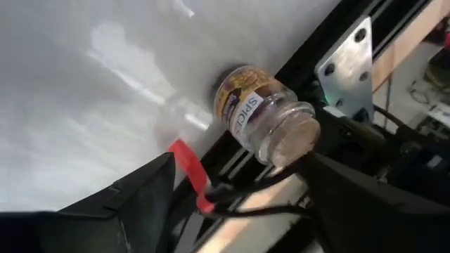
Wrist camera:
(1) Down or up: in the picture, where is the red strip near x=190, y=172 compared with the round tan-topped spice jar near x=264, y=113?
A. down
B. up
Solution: A.
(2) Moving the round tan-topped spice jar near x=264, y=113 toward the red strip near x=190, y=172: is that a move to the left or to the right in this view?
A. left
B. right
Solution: A.
